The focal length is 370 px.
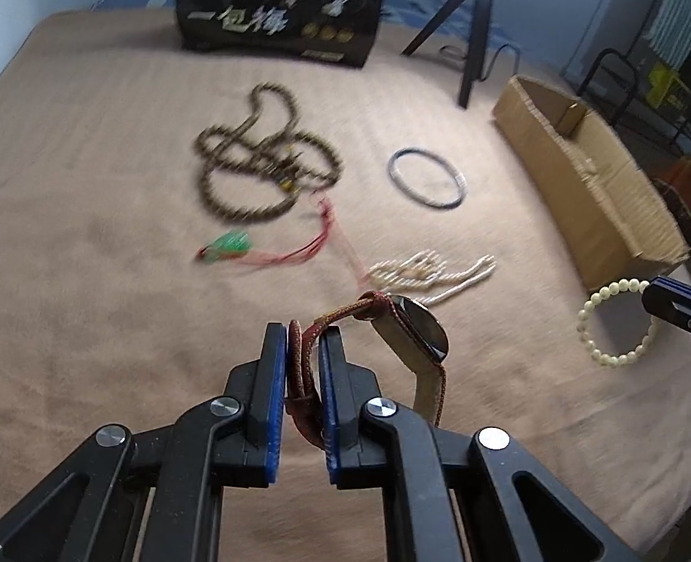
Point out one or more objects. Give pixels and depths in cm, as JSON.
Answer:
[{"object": "wristwatch", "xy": [420, 337], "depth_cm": 12.4}]

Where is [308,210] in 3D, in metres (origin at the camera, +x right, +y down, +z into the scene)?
(-0.026, -0.049, 0.252)

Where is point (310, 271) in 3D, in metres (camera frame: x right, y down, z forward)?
(-0.022, -0.006, 0.228)

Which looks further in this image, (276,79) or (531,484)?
(276,79)

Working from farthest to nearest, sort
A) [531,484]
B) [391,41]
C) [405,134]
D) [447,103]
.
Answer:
[391,41], [447,103], [405,134], [531,484]

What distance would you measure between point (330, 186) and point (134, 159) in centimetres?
15.5

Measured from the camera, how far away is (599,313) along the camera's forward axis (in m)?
0.276

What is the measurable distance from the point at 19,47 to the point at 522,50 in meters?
2.229

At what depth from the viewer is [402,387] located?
205 mm

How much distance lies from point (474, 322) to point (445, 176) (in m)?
0.139

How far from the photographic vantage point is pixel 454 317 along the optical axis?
237mm

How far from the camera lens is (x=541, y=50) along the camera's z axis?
1602 mm

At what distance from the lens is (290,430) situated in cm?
18.0

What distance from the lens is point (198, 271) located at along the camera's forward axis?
0.208m

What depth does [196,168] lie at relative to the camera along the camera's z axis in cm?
24.7

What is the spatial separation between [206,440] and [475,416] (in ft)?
0.608

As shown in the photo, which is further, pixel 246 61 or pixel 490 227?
pixel 246 61

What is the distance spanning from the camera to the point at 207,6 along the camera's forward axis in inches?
11.70
